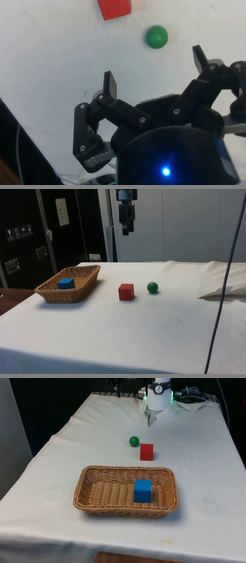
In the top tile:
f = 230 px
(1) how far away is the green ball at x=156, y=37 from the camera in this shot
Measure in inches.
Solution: Around 17.4 in.
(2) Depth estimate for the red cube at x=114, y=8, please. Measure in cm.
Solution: Around 39.8 cm.
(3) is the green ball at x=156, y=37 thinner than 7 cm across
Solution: Yep.
